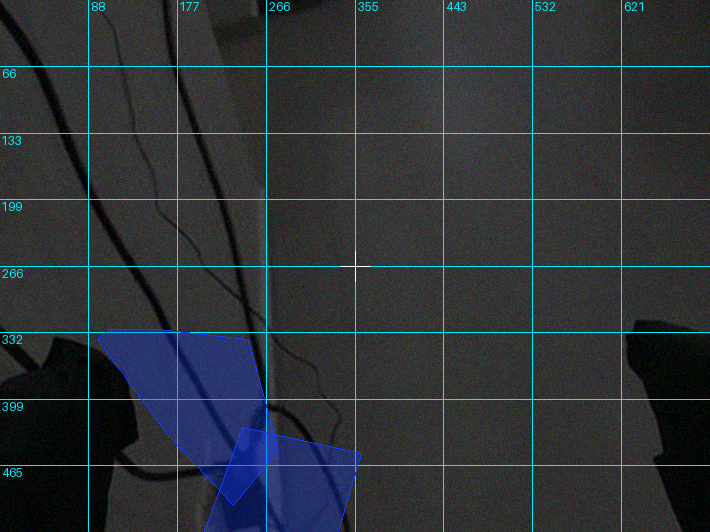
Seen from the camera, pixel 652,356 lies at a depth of 10.4 centimetres.
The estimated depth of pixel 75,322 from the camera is 44.3 centimetres.
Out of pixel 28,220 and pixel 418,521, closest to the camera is pixel 28,220.
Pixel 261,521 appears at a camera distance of 70.8 centimetres.
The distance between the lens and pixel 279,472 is 101.2 centimetres.
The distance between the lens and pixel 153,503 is 52.5 centimetres.
